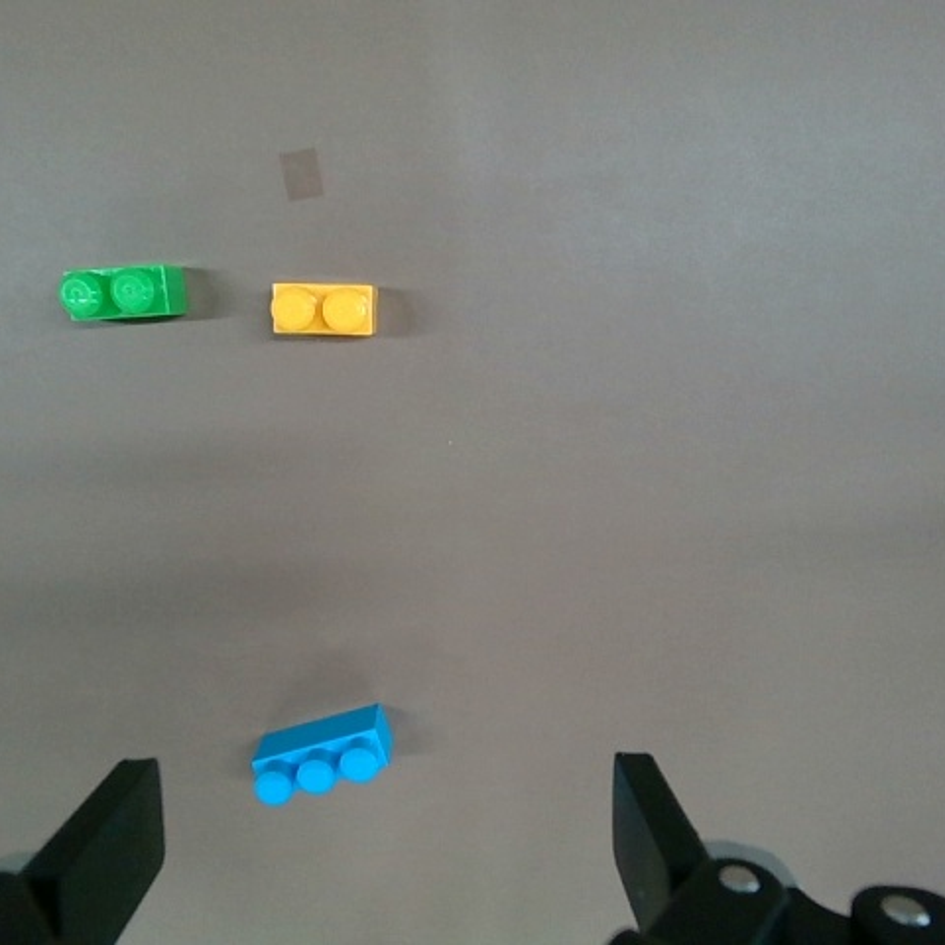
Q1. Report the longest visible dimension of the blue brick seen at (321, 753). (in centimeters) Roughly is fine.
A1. Looks like 10 centimeters.

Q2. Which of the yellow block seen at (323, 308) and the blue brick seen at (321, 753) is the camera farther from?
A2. The blue brick is more distant.

